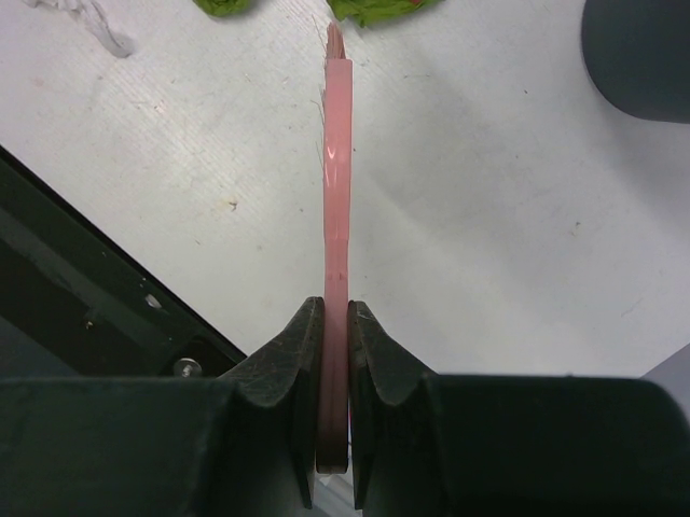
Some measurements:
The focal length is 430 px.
The scene depth at pixel (217, 92) is 35 cm.
Of the two, pixel (398, 315) and pixel (628, 50), the farther is pixel (398, 315).
Going straight from pixel (595, 299) to pixel (616, 213) covers 9 cm.
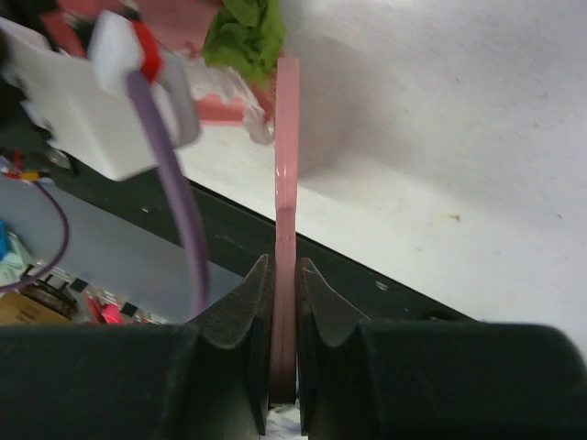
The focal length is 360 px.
The scene depth at pixel (341, 308) is 9 cm.
Of the two, pixel (445, 74) and pixel (292, 183), the farther is pixel (445, 74).
Going straight from pixel (362, 66) to pixel (292, 183) covers 10 cm.
